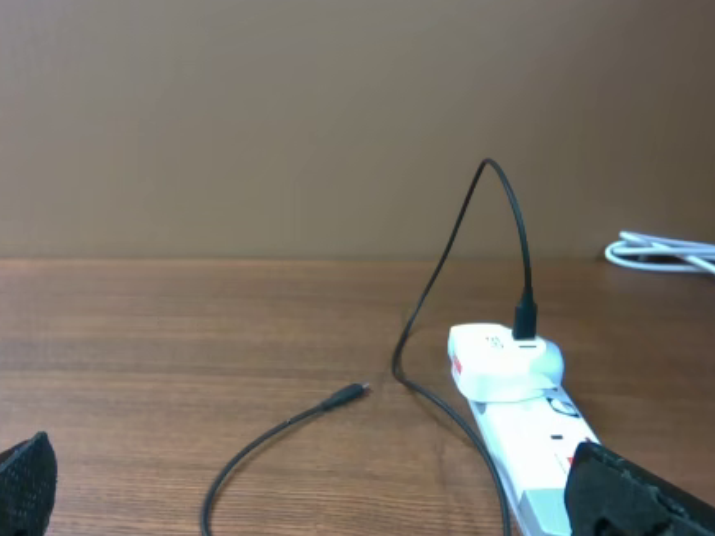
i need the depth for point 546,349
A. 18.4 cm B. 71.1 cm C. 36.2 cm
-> C
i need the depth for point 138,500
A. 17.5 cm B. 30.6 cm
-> B
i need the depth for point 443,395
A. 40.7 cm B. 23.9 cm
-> A
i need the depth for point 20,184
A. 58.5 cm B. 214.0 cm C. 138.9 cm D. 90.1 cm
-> A
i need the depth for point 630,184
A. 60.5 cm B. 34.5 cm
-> A
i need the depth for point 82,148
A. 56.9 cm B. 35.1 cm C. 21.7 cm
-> A
